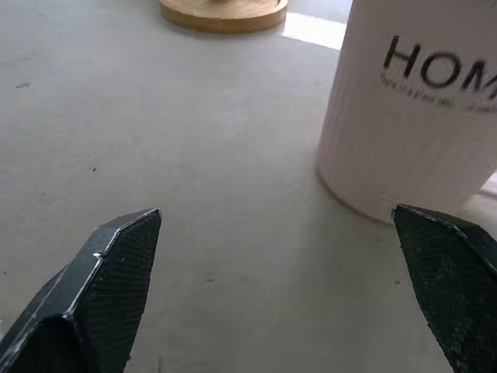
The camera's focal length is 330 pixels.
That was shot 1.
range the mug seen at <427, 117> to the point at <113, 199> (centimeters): 12.2
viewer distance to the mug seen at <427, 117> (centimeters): 10.3
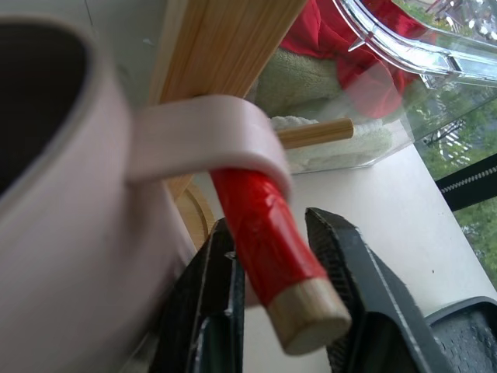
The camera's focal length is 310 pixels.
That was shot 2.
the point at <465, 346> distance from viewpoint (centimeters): 25.5
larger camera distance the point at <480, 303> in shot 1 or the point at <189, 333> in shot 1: point at <189, 333> in shot 1
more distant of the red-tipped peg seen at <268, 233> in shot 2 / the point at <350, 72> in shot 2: point at <350, 72> in shot 2
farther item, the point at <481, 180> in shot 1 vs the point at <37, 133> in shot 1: point at <37, 133> in shot 1
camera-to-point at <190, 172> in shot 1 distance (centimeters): 15.0
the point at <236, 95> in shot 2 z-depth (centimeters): 7.6
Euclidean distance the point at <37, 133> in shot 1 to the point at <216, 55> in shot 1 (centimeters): 12.6
